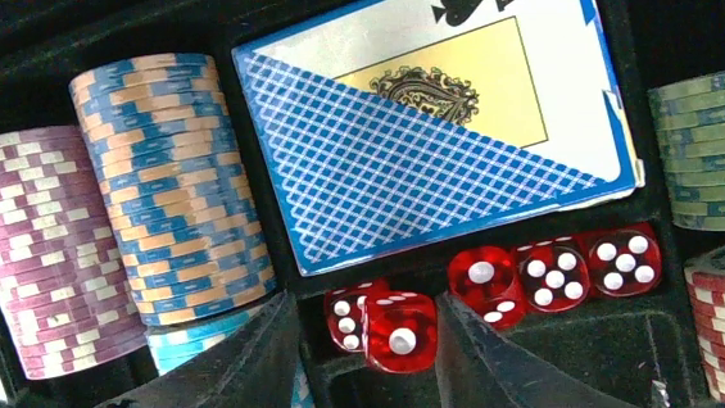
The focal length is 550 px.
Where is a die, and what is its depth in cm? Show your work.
Position in the image: (397, 312)
Edges: (399, 291), (399, 372)
Size in pixels = 372 - 291 = 81 px
Actual size ~ 2.1 cm
Depth = focal length * actual size / size in pixels = 550 * 2.1 / 81 = 14.3 cm
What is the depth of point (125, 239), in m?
0.143
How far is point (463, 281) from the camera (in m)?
0.147
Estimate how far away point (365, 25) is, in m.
0.139
